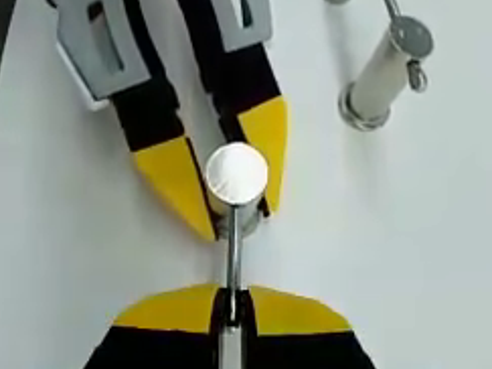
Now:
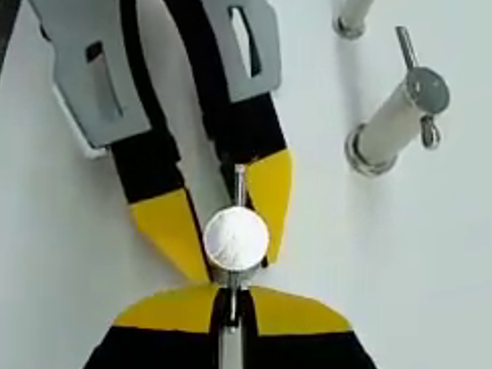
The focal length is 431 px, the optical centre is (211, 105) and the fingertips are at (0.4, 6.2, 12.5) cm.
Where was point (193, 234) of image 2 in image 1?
[195, 181]
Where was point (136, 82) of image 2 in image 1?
[135, 35]
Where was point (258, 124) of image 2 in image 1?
[252, 75]
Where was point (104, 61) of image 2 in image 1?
[104, 19]
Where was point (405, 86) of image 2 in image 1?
[390, 33]
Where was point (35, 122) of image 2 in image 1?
[38, 97]
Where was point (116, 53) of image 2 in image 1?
[115, 10]
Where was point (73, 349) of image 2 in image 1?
[76, 347]
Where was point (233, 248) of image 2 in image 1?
[235, 181]
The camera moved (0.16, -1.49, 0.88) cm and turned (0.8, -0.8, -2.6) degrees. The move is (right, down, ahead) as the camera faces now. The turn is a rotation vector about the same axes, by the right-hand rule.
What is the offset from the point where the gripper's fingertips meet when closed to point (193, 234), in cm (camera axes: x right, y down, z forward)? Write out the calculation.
In image 1: (195, 181)
Lens distortion: small
Corrected for the turn = (195, 181) rotated by (-0.8, 0.8, 2.6) degrees = (197, 187)
Shift in y = 187 - 234 = -47 px
Pixels from centre = 187 - 105 = 82 px
Depth = (focal length × move down - pixels from centre × move ahead) / shift = (431 × (-1.49) - 82 × 0.88) / (-47) = (-642.19 - 72.16) / (-47) = -714.35 / (-47) = 15.2 cm
Right of the camera ≈ -0.7 cm
Down from the camera ≈ 4.7 cm
Offset = (right, down, depth) - fingertips = (-0.7, 4.7, 15.2) - (0.4, 6.2, 12.5) = (-1.1, -1.5, 2.7) cm
Would closing now pinch that exact spot? no
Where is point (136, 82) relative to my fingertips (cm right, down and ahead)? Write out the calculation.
In image 1: (135, 35)
Lens distortion: small
Corrected for the turn = (135, 35) rotated by (-0.8, 0.8, 2.6) degrees = (144, 38)
Shift in y = 38 - 82 = -44 px
Pixels from centre = 38 - 105 = -67 px
Depth = (focal length × move down - pixels from centre × move ahead) / shift = (431 × (-1.49) - (-67) × 0.88) / (-44) = (-642.19 - (-58.96)) / (-44) = -583.23 / (-44) = 13.3 cm
Right of the camera = (x - centre x) × depth / focal length = (136 - 211) × 13.3 / 431 = -2.3 cm
Down from the camera = (y - centre y) × depth / focal length = (82 - 105) × 13.3 / 431 = -0.7 cm
Offset = (right, down, depth) - fingertips = (-2.3, -0.7, 13.3) - (0.4, 6.2, 12.5) = (-2.7, -6.9, 0.8) cm
Would closing now pinch that exact spot? no
